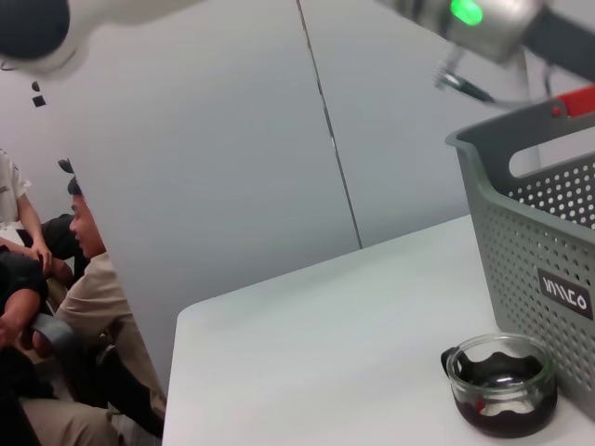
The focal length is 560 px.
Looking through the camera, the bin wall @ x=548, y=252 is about 391 mm away.
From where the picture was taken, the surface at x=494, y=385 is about 463 mm away.
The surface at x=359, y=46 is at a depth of 831 mm.
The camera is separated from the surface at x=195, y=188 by 877 mm.
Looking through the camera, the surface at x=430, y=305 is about 630 mm away.
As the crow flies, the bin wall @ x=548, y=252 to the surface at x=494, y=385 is 134 mm.
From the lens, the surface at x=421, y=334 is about 581 mm away.
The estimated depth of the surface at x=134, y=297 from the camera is 916 mm.
